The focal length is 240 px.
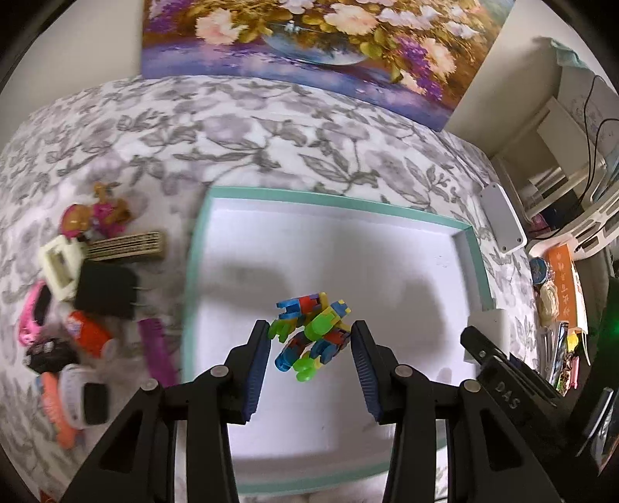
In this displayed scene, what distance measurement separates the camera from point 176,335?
157 mm

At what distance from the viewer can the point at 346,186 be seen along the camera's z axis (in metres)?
0.246

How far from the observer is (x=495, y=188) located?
0.290 meters

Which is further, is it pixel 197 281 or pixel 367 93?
pixel 367 93

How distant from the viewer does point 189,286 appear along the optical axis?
0.476 ft

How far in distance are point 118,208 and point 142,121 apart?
0.169 meters

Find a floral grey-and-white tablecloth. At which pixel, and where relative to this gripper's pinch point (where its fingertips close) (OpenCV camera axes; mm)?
(271, 128), offset (-43, -196, 113)

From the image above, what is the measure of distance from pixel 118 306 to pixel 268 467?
0.165 m

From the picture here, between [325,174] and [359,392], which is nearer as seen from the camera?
[359,392]

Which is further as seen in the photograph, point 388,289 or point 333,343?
point 388,289

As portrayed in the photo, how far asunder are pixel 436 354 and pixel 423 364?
0.79 inches

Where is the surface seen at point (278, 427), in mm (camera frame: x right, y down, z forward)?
(-23, 121, 148)

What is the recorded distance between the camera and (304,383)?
16.5 cm

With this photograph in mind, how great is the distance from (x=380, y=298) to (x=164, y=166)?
25.4 centimetres

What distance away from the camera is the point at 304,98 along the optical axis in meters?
0.297

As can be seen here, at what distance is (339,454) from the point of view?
0.149 m

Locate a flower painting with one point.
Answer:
[310,43]

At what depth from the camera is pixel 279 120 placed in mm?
263

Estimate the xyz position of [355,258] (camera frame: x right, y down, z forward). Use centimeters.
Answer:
(4.3, -0.7, 21.4)
